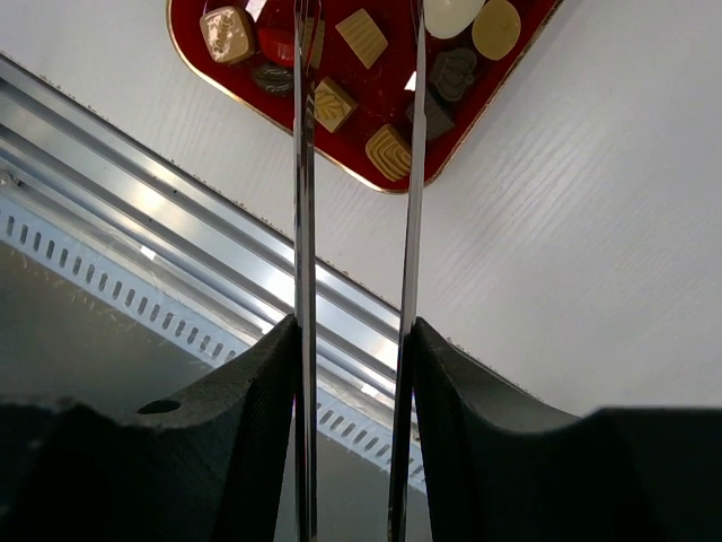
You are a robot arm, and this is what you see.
> What's the left-right separation from the fingertips to the dark red tray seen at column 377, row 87? Report lengths in metres. Roughly is fine. Return JSON. Count right as positive.
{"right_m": 0.01}
> Suppose you drive the end effector forward by 0.1 meters. Would you still come up short of the tan square seen at column 357, row 28? Return JSON.
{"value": true}
> Please say distance from gripper finger tip until the chocolate seen at column 452, row 72. Report lengths in metres. Roughly is fine. Return JSON.
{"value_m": 0.14}
> If we only count the gripper's forward direction, how far is the dark red tray from the fingertips? Report lengths in metres. Roughly is fine. Return JSON.
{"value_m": 0.15}
